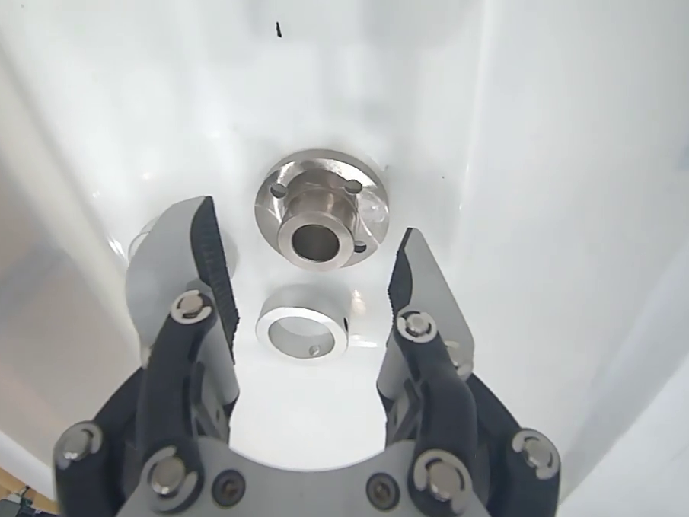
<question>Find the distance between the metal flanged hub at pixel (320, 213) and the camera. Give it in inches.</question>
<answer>5.2 inches</answer>
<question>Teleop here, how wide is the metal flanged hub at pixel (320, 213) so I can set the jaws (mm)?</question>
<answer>55 millimeters</answer>
